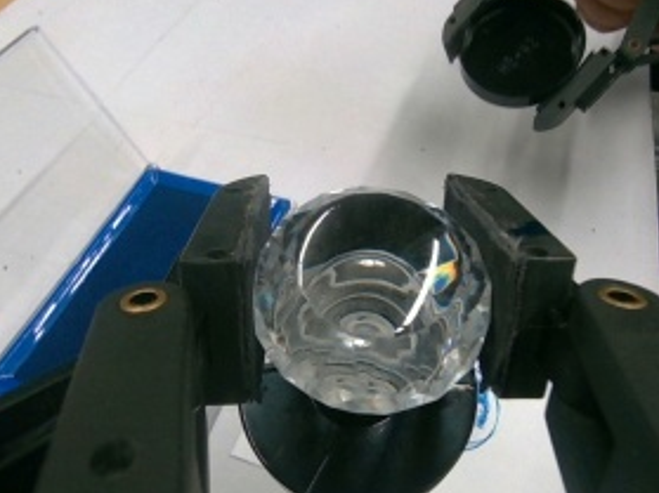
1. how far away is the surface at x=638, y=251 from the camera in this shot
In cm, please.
25.8 cm
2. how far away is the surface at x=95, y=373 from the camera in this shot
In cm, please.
6.2 cm
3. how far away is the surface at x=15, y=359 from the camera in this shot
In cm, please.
21.3 cm
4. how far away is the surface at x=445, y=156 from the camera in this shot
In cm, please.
30.2 cm
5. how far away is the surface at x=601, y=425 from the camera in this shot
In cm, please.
6.6 cm
